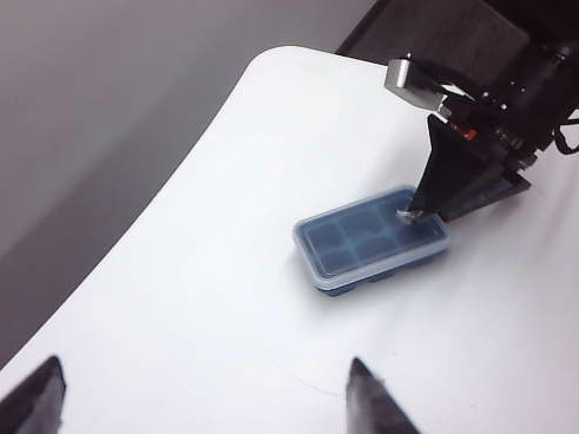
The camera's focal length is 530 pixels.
Q1. Give me the side offset to the tray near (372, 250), measured from the fingertips.
A1. Approximately 10.1 cm to the right.

Q2. remaining end effector advance to the tray?
A2. Around 27.6 cm to go.

